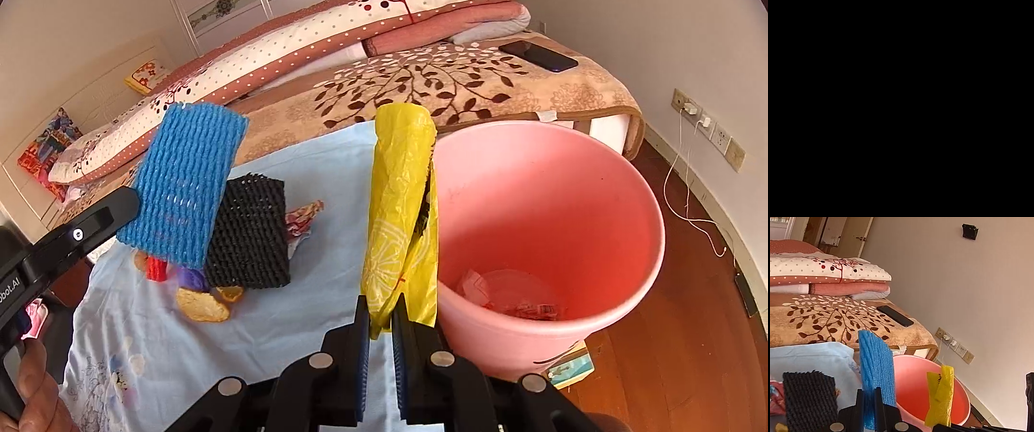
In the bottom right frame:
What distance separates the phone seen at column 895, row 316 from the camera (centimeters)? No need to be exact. 68 cm from the camera.
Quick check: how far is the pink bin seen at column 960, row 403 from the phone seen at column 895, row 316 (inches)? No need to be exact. The distance is about 16 in.
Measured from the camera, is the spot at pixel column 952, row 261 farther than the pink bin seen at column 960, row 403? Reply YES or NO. YES
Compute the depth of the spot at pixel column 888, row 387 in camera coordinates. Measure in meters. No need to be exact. About 0.14 m from the camera.
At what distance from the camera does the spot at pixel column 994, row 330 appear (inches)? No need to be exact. 48 in from the camera.
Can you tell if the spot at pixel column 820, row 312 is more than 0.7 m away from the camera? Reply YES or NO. NO
